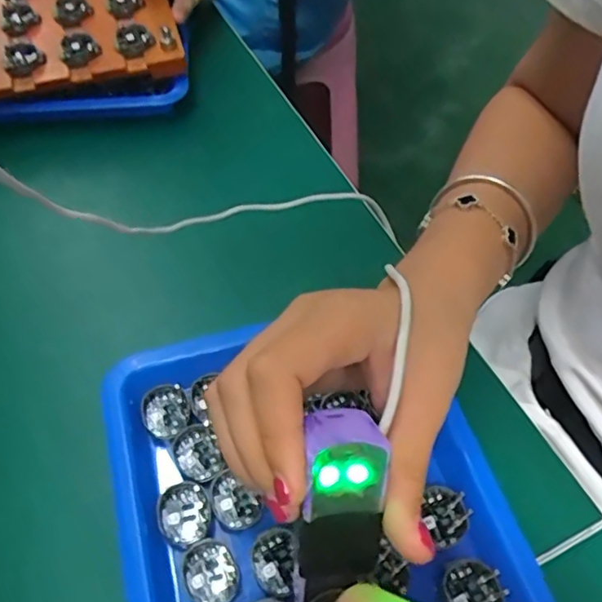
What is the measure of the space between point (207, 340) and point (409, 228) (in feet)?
3.996

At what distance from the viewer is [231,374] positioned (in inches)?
7.82

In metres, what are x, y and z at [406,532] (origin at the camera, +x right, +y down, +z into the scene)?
(0.033, 0.073, 0.190)

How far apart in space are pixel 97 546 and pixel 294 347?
0.642ft

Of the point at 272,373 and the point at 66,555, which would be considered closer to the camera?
the point at 272,373

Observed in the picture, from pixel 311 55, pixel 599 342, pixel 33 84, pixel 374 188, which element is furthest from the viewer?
pixel 374 188

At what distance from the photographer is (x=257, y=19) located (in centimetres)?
82.2

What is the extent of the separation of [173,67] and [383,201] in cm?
110.1

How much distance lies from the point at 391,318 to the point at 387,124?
6.129 ft

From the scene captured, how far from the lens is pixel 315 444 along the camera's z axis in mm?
183

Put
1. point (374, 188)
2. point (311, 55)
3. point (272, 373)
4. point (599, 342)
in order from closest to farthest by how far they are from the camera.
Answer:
1. point (272, 373)
2. point (599, 342)
3. point (311, 55)
4. point (374, 188)

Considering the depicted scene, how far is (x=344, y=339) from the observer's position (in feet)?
0.648

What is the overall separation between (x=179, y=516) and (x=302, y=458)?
131 mm

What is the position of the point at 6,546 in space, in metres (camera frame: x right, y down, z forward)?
(-0.149, 0.124, 0.295)

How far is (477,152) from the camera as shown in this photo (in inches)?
13.66

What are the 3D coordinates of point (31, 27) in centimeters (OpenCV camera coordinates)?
(-20.4, -20.7, 43.9)

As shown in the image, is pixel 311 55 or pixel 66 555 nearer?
pixel 66 555

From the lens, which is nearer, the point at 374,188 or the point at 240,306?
the point at 240,306

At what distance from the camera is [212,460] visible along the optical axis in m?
0.301

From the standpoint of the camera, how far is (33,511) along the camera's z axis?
0.313m

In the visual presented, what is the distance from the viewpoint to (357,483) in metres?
0.192

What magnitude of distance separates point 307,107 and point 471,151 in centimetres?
70.5

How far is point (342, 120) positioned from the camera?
1088 millimetres
